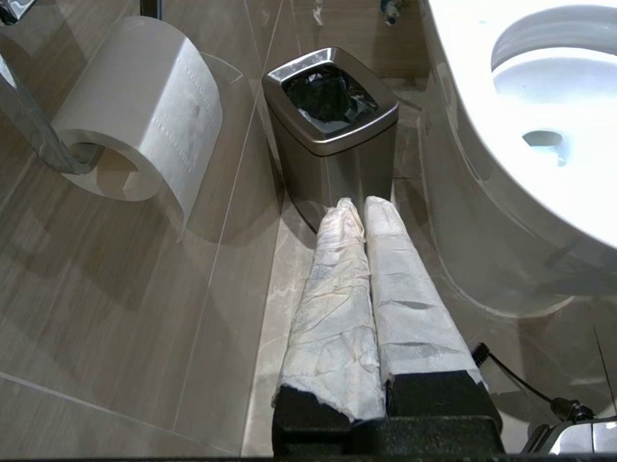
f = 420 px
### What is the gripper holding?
Nothing, its fingers look empty.

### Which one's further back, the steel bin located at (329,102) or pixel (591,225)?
The steel bin located at (329,102).

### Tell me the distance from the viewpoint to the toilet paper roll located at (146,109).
0.24 m.

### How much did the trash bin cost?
Can't tell from the photo.

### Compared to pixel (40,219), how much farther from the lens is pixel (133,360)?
0.11 m.

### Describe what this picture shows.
A gripper with tape-wrapped fingers points down in a tiled bathroom, with a roll of toilet paper on a wall holder at left, a metallic bin ahead and a white toilet at right.

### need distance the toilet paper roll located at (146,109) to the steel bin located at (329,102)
0.57 m.

